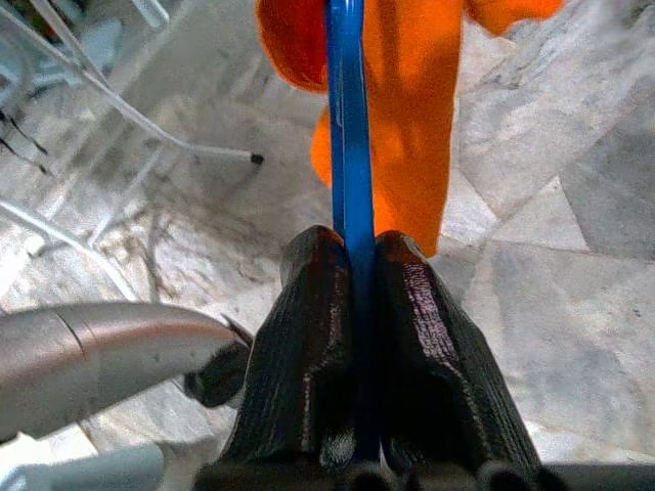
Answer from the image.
Compared to the point at x=355, y=221, how much farther from the lens is the point at x=183, y=167 in centimeters? Reply in plain English.
About 111.5 cm.
Tell me the distance from the camera to the point at x=226, y=170. Report lengths in centimeters. Reply in plain English.
It's about 113.1 cm away.
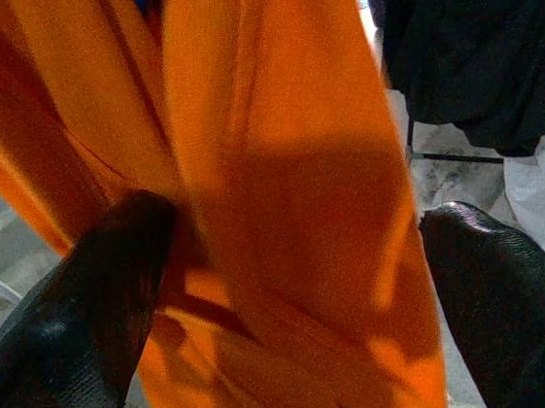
Compared to the point at x=410, y=292, how much farther from the lens is the point at x=520, y=121 in centimeters? Reply in plain English.
About 52.1 cm.
Tell me the distance from the camera to the point at x=423, y=231. Report lengths in centimeters. Reply in plain English.
It's about 10.3 cm away.
